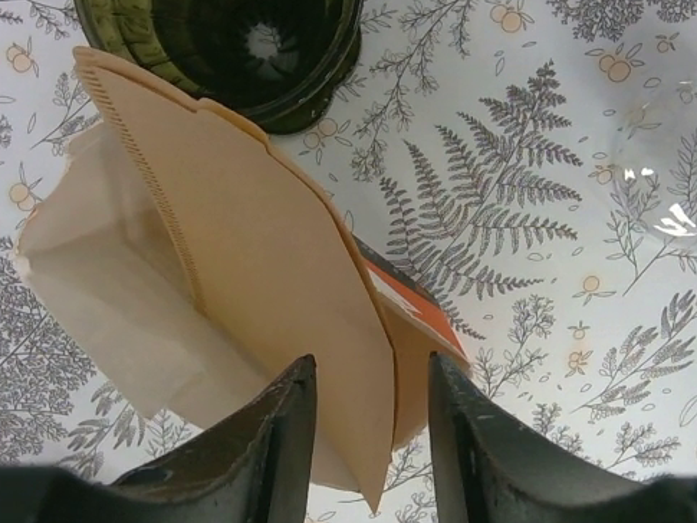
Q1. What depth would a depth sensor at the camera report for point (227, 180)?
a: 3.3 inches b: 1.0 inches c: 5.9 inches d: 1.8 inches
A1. c

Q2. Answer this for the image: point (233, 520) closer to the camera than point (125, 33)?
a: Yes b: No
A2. a

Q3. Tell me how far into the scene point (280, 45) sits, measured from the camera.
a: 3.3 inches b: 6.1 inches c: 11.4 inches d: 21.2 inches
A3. c

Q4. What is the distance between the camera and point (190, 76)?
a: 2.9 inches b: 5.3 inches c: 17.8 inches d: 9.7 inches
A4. d

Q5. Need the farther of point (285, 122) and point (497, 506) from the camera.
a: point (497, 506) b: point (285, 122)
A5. b

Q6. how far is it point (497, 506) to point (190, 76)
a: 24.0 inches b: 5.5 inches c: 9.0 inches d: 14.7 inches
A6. c

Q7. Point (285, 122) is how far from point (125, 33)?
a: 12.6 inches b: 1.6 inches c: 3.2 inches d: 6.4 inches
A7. c

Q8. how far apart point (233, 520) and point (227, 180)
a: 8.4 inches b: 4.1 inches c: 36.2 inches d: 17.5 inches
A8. b

